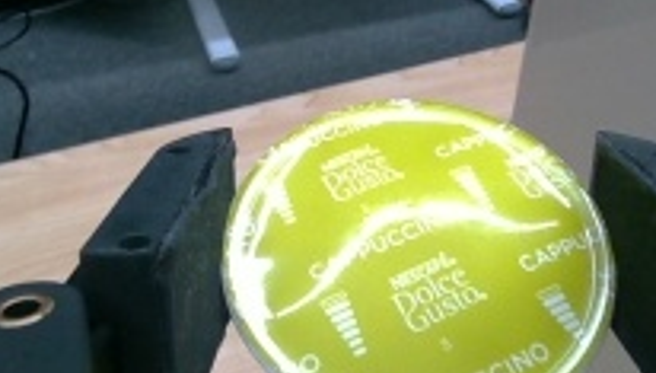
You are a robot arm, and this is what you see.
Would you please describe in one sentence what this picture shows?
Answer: A Nescafé Dolce Gusto cappuccino capsule with a shiny yellow-green lid sits between the black jaws of a gripper, with a wooden surface and a dark floor behind it.
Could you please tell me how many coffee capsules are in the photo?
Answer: There is one coffee capsule in the photo.
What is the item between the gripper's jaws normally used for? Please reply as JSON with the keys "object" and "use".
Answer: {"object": "coffee capsule", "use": "making a cappuccino in a capsule coffee machine"}
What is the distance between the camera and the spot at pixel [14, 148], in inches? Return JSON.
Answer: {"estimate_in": 55.0}
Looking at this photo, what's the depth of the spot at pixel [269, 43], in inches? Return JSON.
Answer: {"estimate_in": 66.4}
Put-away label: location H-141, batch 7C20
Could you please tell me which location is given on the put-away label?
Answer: Location H-141.
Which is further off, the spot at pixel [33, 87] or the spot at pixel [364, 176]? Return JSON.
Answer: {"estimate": "spot at pixel [33, 87]"}
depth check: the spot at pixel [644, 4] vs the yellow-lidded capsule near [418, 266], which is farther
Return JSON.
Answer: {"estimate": "spot at pixel [644, 4]"}
